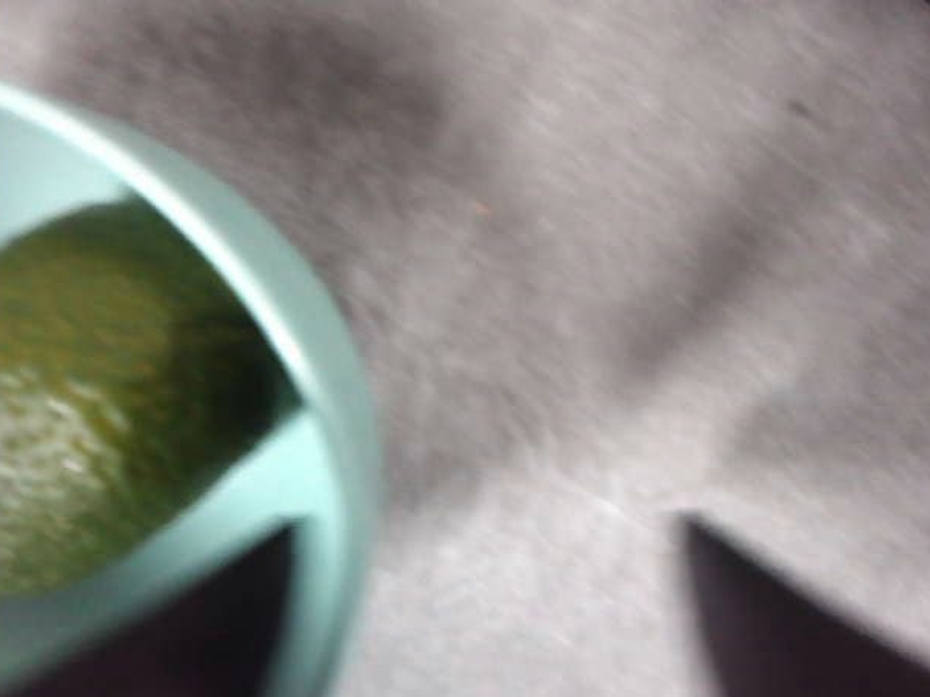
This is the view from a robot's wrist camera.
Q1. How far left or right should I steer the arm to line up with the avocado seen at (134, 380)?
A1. About 0.05 metres left, I think.

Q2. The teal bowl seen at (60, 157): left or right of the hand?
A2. Should be left.

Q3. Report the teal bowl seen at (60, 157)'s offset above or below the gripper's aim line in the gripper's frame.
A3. You'd move 0.06 metres up.

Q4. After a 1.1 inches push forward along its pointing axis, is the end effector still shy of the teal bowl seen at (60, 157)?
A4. no

